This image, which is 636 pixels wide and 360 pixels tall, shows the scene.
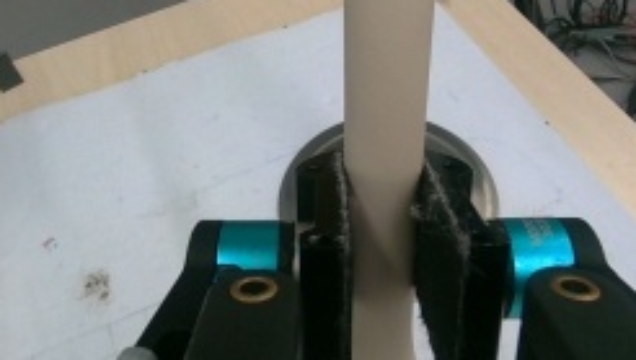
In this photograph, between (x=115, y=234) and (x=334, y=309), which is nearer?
(x=334, y=309)

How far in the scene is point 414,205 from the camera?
0.103 m

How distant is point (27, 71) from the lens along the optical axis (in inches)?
20.27

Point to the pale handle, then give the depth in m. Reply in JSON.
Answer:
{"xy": [391, 34], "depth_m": 0.089}

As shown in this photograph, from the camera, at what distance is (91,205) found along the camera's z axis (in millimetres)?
402

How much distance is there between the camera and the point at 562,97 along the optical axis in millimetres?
444

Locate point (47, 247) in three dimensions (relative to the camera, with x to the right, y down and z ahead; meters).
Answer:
(-0.186, 0.046, 0.385)

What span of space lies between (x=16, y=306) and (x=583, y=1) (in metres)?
1.495

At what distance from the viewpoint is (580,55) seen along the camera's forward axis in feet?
4.527

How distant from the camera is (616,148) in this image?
0.405 meters

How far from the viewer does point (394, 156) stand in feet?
0.320

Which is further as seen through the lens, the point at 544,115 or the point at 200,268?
the point at 544,115

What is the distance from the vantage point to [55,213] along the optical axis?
40.0cm

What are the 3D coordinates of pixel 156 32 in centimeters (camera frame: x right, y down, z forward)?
(-15.3, -14.0, 53.2)

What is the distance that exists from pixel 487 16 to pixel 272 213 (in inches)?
11.02

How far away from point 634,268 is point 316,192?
32.4cm

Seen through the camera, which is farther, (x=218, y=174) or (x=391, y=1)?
(x=218, y=174)

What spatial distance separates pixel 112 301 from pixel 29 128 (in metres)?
0.183
